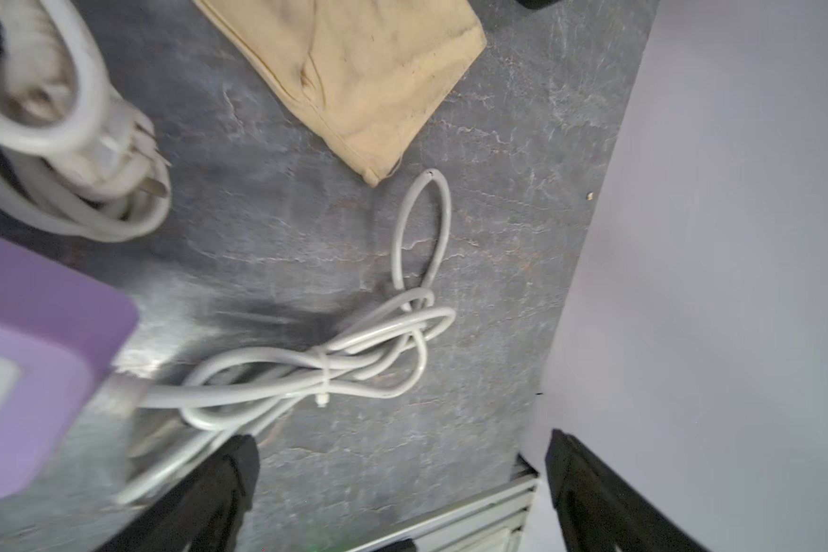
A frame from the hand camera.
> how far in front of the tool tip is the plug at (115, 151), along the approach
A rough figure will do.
5 cm
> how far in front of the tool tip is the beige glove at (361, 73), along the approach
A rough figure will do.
15 cm
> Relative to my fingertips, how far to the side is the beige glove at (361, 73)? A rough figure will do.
left by 2 cm
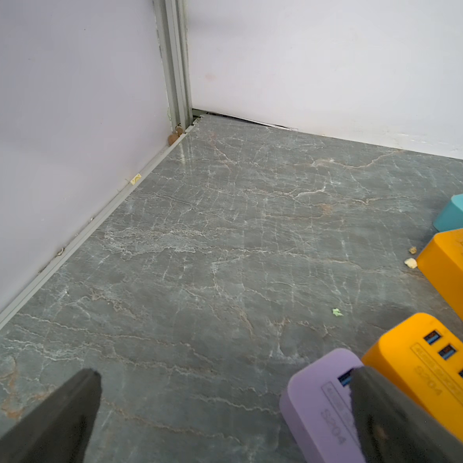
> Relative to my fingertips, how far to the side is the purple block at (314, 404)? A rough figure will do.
right by 5 cm
